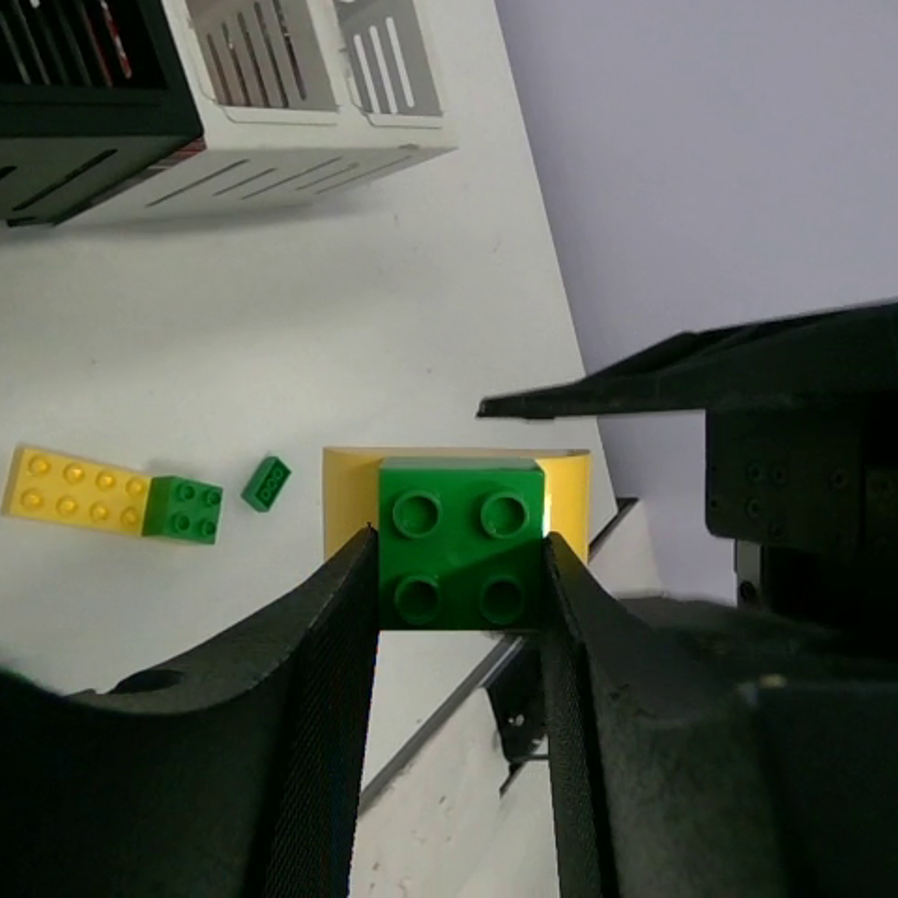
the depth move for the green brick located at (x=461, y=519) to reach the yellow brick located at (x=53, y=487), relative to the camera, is farther
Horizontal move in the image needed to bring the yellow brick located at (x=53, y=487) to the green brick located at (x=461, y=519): right.
